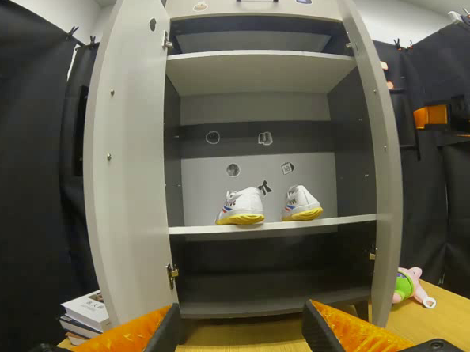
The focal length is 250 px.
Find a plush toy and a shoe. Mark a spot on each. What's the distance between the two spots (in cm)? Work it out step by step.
Plush toy: pixel (408, 287), depth ≈ 54.2 cm
Shoe: pixel (243, 204), depth ≈ 50.0 cm
Difference across the image ≈ 51.2 cm
Depth difference = 54.2 - 50.0 = 4.2 cm
Distance = sqrt(difference across the image^2 + depth difference^2) = sqrt(51.2^2 + 4.2^2) = 51.4 cm
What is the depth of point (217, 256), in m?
0.72
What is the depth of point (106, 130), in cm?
26.7
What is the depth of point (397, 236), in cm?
38.9
